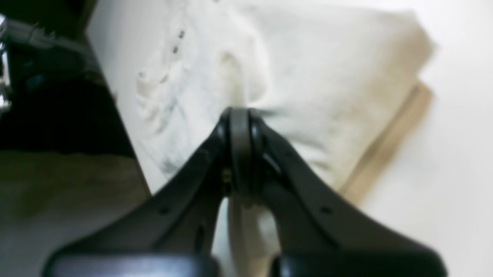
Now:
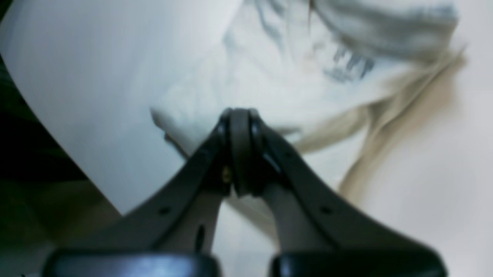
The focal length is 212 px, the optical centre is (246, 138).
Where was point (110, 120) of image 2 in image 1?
hidden
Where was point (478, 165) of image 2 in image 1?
out of view
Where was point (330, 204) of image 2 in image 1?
on the gripper
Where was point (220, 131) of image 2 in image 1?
on the gripper
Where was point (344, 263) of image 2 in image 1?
on the gripper
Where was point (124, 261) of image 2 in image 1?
on the gripper
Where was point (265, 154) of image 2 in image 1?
on the gripper
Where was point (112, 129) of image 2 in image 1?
hidden
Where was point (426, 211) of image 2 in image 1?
out of view
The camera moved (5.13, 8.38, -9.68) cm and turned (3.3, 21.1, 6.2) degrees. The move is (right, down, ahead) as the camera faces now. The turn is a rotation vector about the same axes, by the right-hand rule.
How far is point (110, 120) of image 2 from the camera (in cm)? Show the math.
Same point in image 1: hidden, so can't triangulate
Depth ~ 25.7 cm
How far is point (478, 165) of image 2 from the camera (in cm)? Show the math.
Same point in image 1: out of view, so can't triangulate
Depth ~ 16.1 cm
